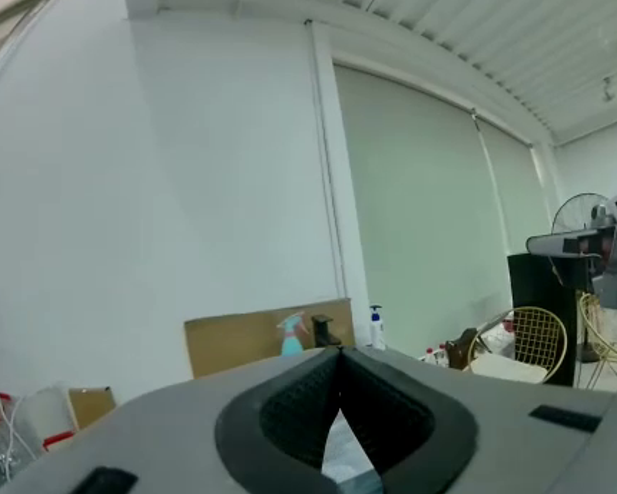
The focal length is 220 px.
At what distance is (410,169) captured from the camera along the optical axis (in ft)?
4.25

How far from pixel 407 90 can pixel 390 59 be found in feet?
0.99

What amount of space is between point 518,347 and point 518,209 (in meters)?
1.69

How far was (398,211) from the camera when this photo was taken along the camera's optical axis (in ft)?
4.00

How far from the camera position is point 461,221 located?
4.529 feet

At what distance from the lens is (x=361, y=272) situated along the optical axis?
0.87m

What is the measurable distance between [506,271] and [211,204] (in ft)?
7.61

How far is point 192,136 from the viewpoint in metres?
0.79

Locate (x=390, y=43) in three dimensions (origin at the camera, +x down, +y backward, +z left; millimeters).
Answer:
(-1537, -1164, -566)

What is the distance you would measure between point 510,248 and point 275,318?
2.23 meters

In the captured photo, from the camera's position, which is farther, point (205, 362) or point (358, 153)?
point (358, 153)

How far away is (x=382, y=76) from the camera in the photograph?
53.45 inches

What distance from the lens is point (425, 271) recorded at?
122.1cm

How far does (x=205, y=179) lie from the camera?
0.79 metres

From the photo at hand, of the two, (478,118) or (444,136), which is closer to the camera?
(444,136)

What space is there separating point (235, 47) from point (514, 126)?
3297 mm

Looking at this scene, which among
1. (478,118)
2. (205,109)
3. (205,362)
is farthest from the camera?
(478,118)

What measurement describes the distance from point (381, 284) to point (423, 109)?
1.50m

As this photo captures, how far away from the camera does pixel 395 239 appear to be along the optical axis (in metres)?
1.19

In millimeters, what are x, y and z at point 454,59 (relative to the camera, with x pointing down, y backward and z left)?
(-1730, -1294, -1280)

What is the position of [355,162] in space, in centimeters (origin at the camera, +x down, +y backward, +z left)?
(-49.6, -118.2, -26.9)

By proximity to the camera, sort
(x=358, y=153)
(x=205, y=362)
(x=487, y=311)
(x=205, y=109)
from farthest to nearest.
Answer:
(x=487, y=311), (x=358, y=153), (x=205, y=109), (x=205, y=362)
